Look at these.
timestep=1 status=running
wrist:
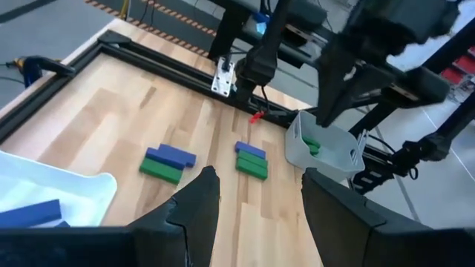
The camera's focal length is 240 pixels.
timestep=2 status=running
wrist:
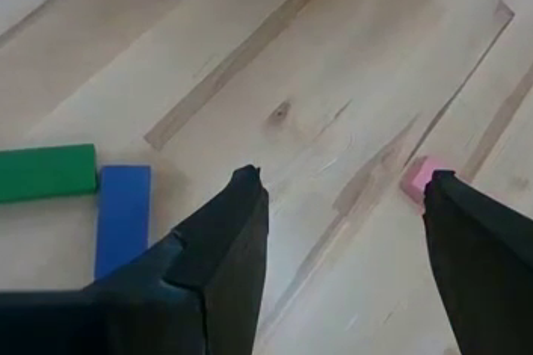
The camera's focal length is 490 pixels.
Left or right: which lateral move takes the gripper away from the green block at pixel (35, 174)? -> right
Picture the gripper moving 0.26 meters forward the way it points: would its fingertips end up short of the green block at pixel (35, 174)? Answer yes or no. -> no
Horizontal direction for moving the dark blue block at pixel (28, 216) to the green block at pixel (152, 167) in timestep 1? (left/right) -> right
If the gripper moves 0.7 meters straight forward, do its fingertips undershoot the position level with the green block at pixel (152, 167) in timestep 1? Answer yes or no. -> no
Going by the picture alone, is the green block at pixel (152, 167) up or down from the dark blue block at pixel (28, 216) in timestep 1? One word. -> up
